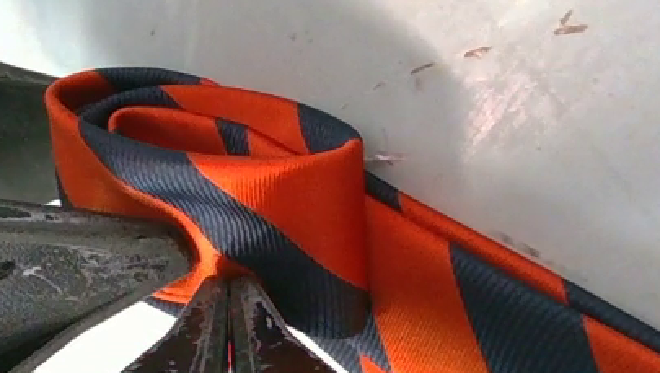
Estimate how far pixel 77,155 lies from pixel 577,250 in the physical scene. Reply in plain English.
The estimated distance from pixel 77,155 to pixel 577,250 is 0.094 metres.

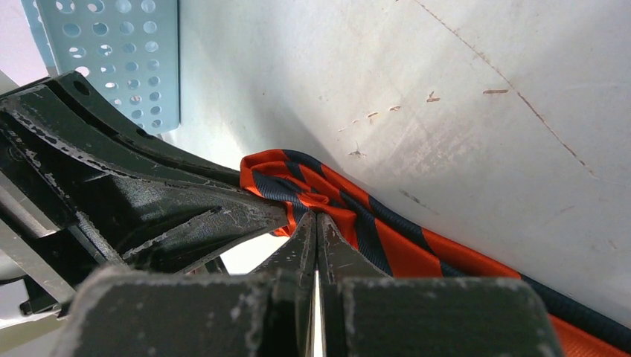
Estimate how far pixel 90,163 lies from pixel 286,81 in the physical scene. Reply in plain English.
The estimated distance from pixel 90,163 to pixel 286,81 is 0.093 metres.

